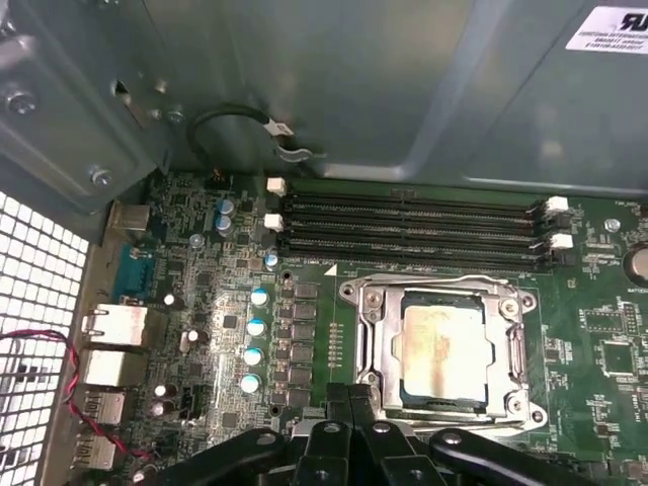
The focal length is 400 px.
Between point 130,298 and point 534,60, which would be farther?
point 130,298

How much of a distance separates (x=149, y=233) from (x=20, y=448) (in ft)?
0.323

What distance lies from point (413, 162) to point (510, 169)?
0.166ft

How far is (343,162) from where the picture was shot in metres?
0.220

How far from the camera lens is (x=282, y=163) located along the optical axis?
0.217 metres

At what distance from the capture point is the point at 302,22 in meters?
0.132

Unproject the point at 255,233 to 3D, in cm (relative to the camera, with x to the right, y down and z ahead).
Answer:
(-3.5, -0.8, 21.5)

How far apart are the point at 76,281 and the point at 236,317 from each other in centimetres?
7.3

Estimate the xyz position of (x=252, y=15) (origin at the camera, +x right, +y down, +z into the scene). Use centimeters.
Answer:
(-2.2, -7.5, 13.0)

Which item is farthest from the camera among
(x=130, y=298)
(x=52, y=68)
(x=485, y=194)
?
(x=485, y=194)

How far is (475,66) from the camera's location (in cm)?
14.2

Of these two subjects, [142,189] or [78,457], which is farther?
[142,189]

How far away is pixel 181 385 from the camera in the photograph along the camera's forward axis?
193 millimetres

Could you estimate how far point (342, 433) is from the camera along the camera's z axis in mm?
111

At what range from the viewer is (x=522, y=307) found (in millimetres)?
207

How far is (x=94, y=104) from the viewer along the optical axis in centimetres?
12.9

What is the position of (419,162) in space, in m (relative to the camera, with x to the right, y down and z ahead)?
(0.051, -0.044, 0.209)

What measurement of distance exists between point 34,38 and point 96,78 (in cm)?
2.5

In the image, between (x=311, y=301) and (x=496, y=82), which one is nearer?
(x=496, y=82)

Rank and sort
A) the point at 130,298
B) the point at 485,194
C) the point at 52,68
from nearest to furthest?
the point at 52,68
the point at 130,298
the point at 485,194

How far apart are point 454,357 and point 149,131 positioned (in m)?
0.170

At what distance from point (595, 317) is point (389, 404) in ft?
0.391

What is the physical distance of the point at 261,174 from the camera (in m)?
0.228
